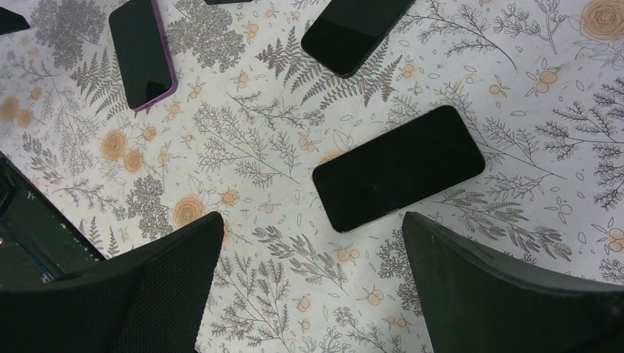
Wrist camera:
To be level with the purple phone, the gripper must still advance 29.5 cm.
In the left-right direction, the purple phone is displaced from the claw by 21.7 cm left.
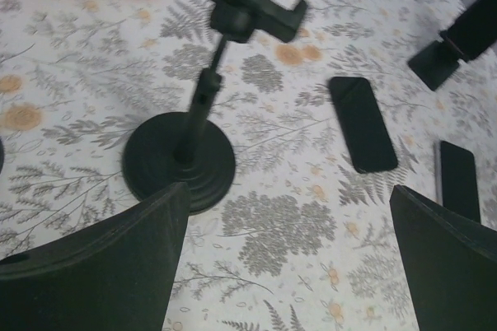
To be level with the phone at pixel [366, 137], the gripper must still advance 23.9 cm.
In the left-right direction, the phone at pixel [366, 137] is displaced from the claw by 9.6 cm right.
